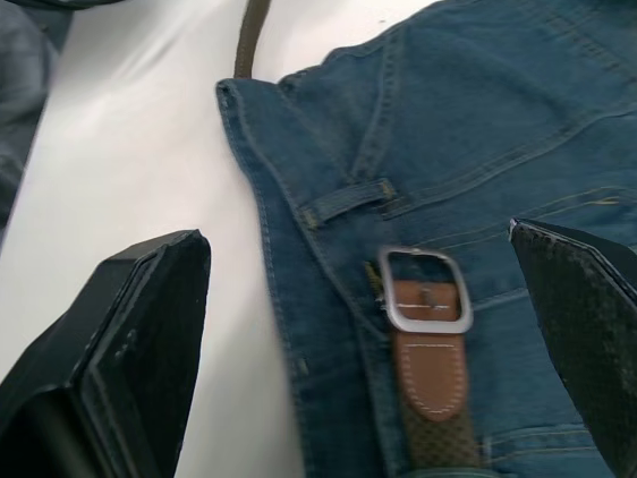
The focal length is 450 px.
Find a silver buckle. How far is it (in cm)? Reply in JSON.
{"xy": [460, 325], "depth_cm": 18.8}
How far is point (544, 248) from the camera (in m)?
0.088
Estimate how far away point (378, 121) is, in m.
0.273
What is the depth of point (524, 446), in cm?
18.0
